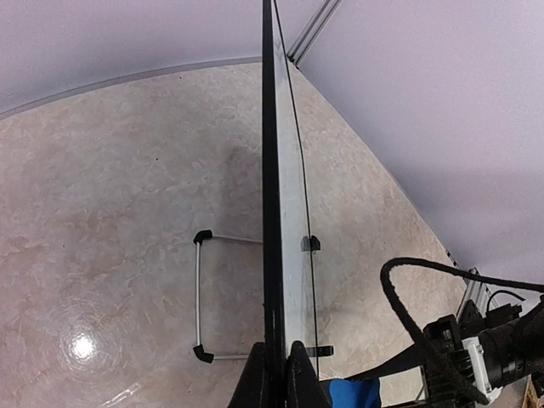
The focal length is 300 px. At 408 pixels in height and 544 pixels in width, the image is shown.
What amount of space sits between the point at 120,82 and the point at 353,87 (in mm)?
529

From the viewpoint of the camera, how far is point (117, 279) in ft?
0.960

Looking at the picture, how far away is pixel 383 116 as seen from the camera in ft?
2.174

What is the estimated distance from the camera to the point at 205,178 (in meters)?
0.411

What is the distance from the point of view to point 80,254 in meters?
0.284

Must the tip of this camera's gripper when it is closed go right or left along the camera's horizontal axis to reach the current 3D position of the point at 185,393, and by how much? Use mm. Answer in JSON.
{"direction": "left", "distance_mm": 93}

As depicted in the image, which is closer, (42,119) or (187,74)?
(42,119)

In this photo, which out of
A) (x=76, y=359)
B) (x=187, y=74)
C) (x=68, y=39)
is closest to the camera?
(x=76, y=359)

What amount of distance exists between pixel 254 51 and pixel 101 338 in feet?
2.108

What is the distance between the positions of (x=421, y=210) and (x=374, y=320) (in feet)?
1.222

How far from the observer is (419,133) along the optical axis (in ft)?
2.020

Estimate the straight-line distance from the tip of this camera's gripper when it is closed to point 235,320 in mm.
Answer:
256

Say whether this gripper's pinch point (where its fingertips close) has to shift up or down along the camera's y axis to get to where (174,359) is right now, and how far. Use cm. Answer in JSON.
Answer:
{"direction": "down", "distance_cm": 11.3}

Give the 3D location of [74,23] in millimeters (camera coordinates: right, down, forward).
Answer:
(-278, -254, 302)

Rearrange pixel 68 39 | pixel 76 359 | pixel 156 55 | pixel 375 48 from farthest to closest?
pixel 375 48, pixel 156 55, pixel 68 39, pixel 76 359

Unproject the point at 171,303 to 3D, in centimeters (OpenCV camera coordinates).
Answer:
(-11.2, 11.0, 30.8)

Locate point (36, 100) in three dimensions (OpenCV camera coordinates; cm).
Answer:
(-36.4, -16.0, 34.2)

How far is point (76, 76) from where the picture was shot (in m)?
0.382

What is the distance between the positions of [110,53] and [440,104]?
64.5cm

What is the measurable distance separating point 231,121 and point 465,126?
480mm

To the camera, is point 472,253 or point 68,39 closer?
point 68,39

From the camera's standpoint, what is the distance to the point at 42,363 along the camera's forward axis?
208 millimetres

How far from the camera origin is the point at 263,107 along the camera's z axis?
0.117 meters

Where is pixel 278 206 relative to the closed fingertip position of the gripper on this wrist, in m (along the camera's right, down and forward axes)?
(0.001, -0.050, 0.002)

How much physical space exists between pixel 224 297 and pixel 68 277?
7.18 inches

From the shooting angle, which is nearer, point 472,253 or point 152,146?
point 152,146

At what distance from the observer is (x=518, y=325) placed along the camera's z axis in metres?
0.180
